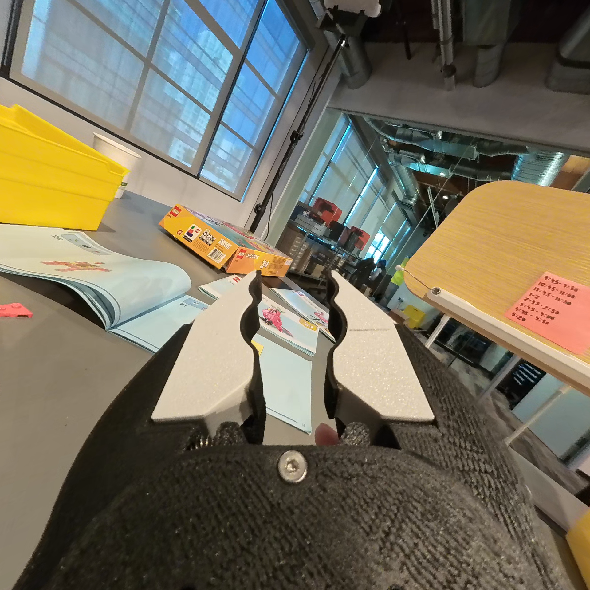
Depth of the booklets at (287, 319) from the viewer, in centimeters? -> 43.3 centimeters
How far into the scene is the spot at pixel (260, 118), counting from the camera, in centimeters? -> 321.6 centimeters
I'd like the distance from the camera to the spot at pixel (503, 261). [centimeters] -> 35.2 centimeters
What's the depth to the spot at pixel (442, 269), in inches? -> 15.3 inches
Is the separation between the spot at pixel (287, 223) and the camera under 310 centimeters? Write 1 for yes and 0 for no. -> 0
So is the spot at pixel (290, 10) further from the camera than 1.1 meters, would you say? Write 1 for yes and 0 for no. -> 1
